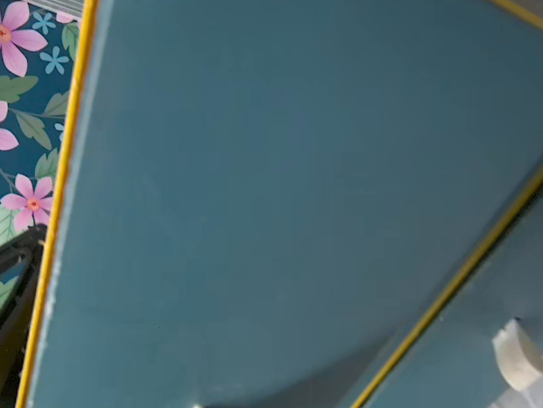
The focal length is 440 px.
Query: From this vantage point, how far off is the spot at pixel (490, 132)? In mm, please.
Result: 85
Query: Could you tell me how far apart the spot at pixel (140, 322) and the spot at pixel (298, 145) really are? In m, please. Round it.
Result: 0.04
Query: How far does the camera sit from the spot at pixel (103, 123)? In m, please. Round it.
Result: 0.06
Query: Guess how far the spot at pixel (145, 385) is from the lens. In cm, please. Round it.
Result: 10
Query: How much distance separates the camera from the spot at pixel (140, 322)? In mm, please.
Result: 85
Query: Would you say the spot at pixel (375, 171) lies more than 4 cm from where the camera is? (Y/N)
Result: Y
